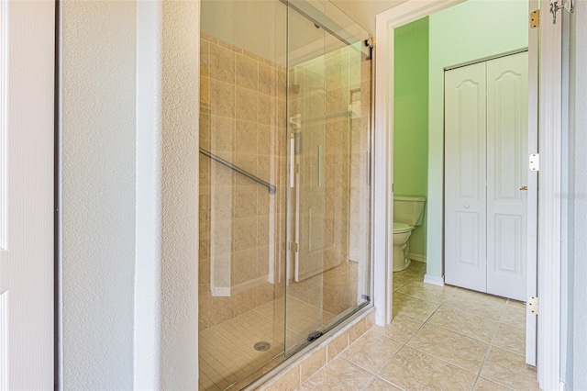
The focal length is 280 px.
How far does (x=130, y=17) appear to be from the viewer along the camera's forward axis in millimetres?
806

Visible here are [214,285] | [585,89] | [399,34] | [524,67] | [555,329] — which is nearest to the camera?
[585,89]

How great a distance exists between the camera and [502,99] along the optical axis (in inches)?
92.7

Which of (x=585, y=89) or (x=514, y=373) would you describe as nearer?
(x=585, y=89)

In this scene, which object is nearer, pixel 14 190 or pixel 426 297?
pixel 14 190

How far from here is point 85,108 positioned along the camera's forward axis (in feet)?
2.39

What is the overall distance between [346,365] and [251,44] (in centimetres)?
208

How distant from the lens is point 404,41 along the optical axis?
351 centimetres

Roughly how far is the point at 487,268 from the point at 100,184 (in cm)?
287

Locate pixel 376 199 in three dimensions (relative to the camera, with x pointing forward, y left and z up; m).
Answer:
(1.89, -0.57, -0.03)

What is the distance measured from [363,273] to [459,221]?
1.25 meters

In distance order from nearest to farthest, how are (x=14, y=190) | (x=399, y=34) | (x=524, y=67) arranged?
1. (x=14, y=190)
2. (x=524, y=67)
3. (x=399, y=34)

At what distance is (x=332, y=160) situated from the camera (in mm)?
2012

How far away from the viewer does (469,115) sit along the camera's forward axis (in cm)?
252

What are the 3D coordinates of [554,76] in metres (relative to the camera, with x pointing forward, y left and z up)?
(1.26, -1.19, 0.54)

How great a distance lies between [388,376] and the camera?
1377 mm

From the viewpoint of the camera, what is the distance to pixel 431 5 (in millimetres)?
1664

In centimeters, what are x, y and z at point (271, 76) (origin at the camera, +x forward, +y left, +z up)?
(204, 17, 88)

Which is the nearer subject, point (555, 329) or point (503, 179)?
point (555, 329)

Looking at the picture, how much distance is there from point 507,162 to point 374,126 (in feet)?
4.42

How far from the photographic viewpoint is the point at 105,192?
0.76 m

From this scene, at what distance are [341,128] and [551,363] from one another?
66.1 inches

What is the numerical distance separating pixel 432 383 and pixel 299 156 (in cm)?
144
